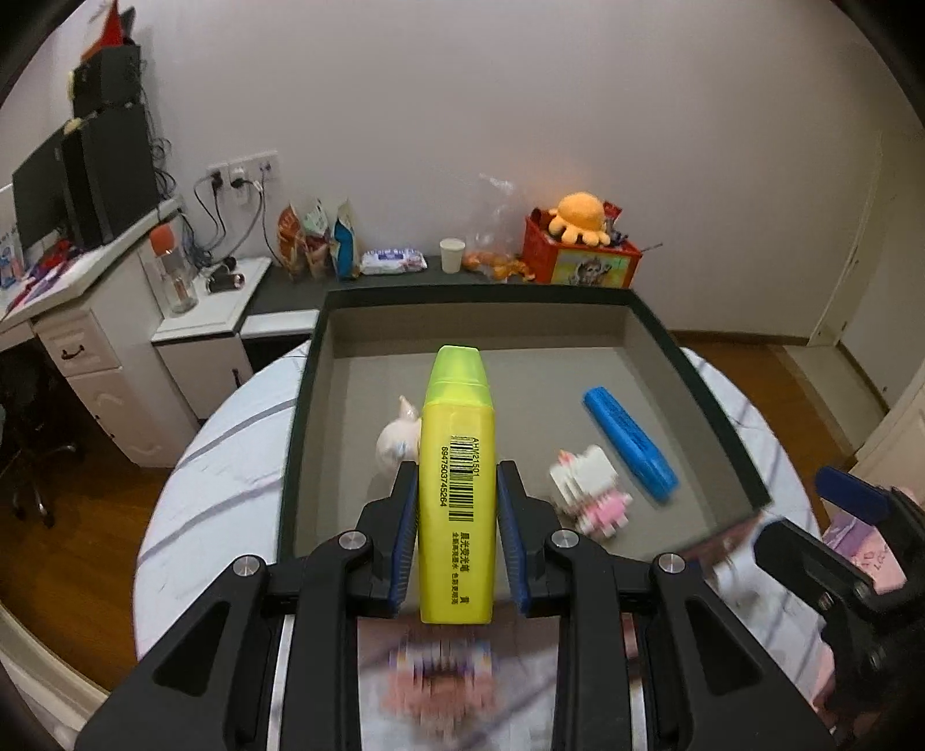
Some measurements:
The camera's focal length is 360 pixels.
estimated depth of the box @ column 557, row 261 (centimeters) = 94.4
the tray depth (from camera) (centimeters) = 31.9
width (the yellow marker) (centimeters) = 2.3
